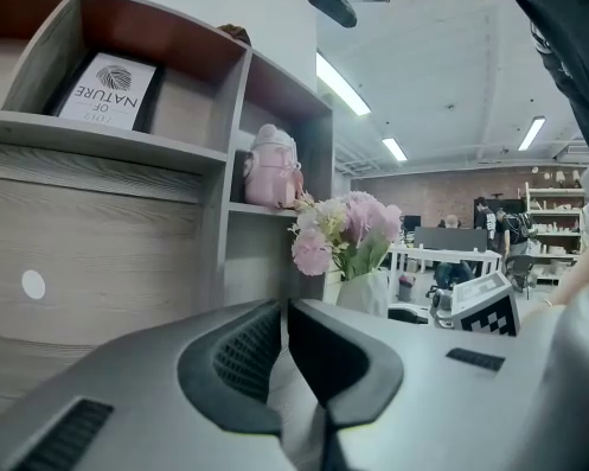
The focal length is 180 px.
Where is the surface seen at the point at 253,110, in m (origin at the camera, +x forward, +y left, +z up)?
(0.392, 0.107, 0.324)

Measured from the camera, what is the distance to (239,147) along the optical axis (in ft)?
1.283

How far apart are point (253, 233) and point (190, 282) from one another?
0.185 metres

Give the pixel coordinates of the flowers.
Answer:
(351, 226)

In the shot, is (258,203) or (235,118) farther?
(258,203)

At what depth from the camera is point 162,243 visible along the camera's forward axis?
0.295 meters

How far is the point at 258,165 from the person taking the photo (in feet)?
1.044

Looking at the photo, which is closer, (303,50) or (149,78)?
(149,78)

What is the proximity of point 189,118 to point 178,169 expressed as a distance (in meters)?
0.124

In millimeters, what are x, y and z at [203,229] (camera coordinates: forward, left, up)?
(296, 162, 8)

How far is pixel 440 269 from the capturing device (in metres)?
2.647

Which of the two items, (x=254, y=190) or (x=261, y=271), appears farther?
(x=261, y=271)

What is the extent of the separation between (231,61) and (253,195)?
0.276 metres

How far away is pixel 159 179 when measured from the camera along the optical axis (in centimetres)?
26.6

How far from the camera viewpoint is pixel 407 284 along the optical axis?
2759 mm

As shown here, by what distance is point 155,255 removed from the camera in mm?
287

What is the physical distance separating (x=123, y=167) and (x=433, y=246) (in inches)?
118.89

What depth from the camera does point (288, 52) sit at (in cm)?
43.5
